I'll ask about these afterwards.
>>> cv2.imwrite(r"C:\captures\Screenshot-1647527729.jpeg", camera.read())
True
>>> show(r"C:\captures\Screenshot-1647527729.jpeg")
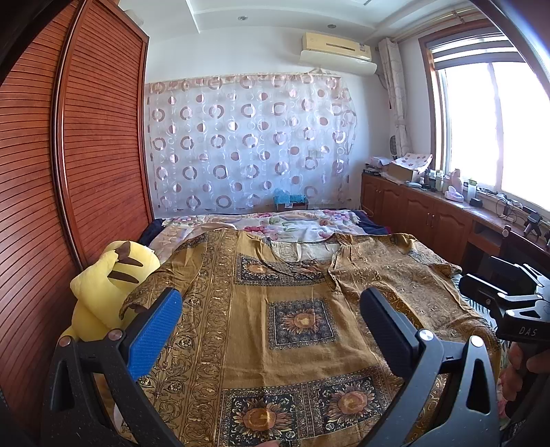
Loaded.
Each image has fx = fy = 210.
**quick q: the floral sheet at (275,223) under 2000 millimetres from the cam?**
yes

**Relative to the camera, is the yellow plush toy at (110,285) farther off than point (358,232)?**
no

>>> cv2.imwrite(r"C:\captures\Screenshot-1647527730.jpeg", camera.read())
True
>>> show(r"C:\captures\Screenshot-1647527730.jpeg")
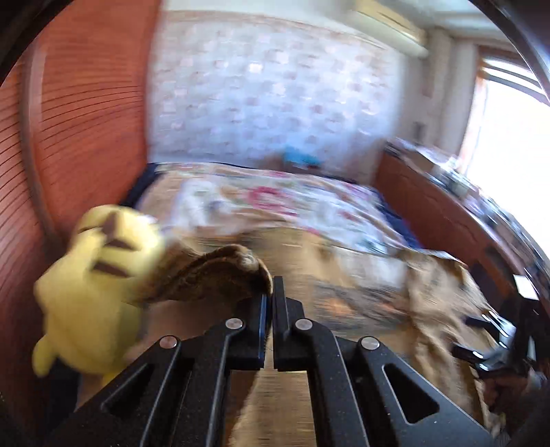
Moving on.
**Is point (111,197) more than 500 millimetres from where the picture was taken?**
yes

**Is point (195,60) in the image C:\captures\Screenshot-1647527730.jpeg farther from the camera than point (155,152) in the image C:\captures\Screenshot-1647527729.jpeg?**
no

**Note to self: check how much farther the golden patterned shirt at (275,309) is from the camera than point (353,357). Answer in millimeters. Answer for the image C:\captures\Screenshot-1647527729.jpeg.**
97 millimetres

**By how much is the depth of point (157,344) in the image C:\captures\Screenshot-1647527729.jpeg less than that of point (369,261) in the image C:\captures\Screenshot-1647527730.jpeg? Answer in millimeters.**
287 millimetres

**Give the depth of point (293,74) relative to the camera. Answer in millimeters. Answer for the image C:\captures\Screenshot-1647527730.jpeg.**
1410 millimetres

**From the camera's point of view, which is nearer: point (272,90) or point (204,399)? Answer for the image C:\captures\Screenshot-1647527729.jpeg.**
point (204,399)

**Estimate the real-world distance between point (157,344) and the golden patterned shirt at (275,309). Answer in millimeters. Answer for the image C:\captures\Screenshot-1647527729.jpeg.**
266 millimetres

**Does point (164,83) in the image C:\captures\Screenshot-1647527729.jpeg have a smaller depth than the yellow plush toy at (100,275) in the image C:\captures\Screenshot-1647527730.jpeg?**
no

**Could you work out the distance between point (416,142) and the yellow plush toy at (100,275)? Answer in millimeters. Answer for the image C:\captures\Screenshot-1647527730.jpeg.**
2528 millimetres

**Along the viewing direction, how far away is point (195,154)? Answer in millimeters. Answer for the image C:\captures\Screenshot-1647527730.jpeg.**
1753 millimetres

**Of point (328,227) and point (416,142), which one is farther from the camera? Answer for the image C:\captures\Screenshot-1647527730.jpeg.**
point (416,142)

